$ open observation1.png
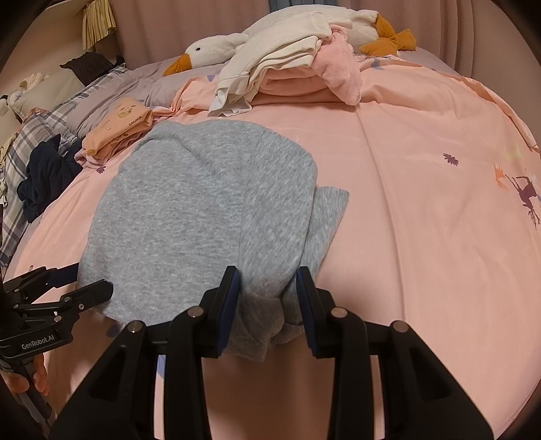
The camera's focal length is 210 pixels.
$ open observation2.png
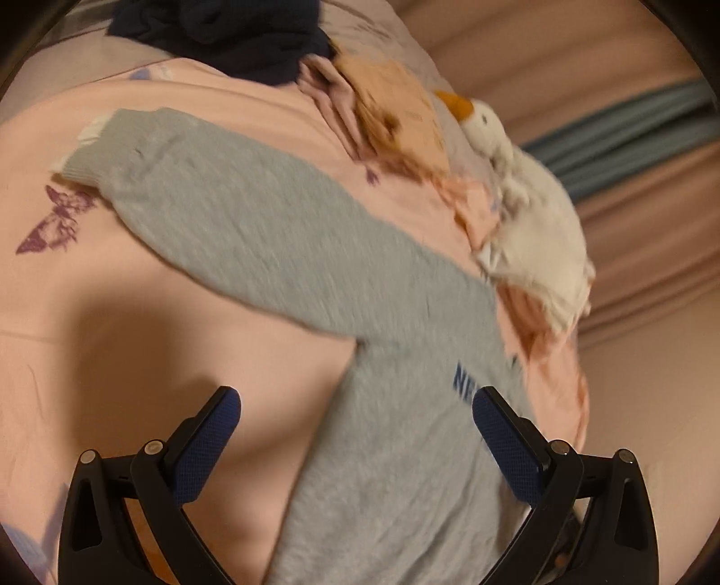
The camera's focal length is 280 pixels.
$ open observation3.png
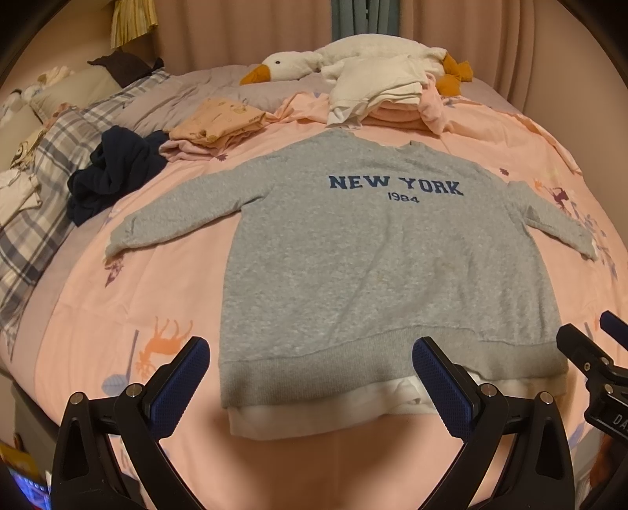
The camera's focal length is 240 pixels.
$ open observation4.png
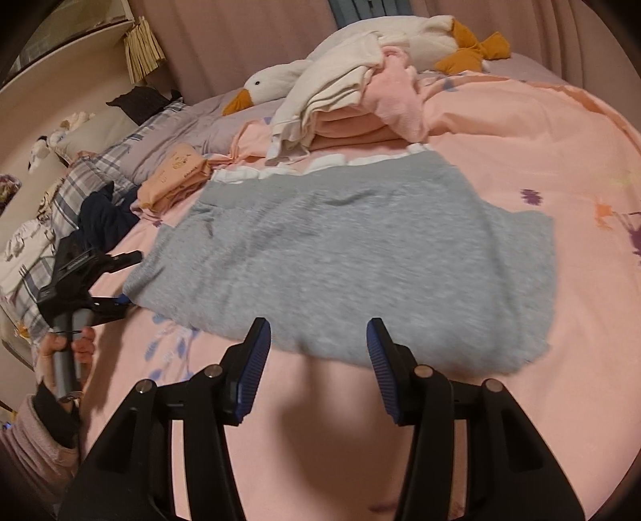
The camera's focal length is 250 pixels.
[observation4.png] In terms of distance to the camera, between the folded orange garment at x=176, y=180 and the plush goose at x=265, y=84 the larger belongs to the plush goose.
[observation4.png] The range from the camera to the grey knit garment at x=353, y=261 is 19.4 cm.
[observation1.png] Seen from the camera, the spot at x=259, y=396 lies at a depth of 9.3 cm.
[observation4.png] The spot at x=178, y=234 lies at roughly 32.3 cm from the camera.
